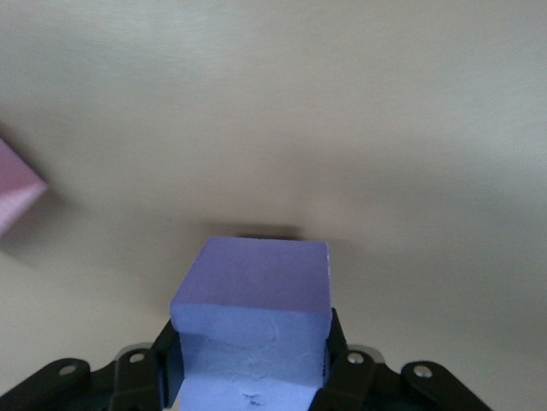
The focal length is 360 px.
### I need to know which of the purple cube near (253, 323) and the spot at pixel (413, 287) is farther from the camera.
The spot at pixel (413, 287).

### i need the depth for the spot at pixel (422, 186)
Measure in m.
0.186m.

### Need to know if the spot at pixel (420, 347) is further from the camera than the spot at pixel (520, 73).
Yes.

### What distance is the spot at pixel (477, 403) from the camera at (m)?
0.093m.

